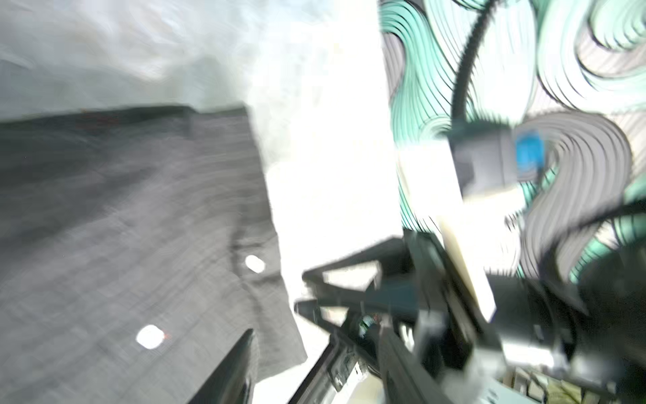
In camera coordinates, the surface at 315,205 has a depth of 0.329 meters.
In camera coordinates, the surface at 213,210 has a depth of 0.212 meters.
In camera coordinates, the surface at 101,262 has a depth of 0.152 meters.
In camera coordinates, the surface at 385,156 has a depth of 0.482 meters.
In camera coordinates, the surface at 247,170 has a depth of 0.241 meters.
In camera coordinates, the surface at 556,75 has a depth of 0.374 meters.
